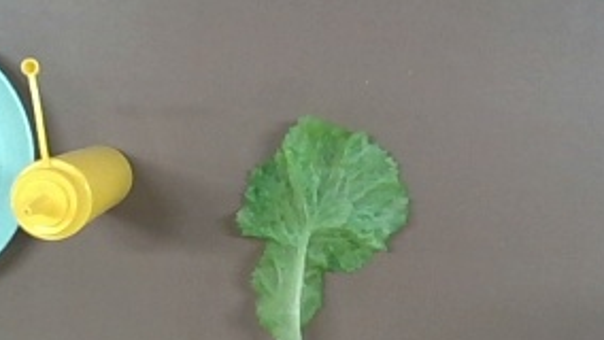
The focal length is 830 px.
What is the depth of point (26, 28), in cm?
60.7
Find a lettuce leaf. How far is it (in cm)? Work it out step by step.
Location: (324, 202)
Opposite edges: (255, 291), (373, 141)
Apparent size = sqrt((373 - 255)^2 + (291 - 141)^2) = 191 px
True size ≈ 14.1 cm
Depth = focal length * true size / apparent size = 830 * 14.1 / 191 = 61.3 cm
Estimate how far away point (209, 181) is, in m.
0.615
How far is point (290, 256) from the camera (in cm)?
60.2
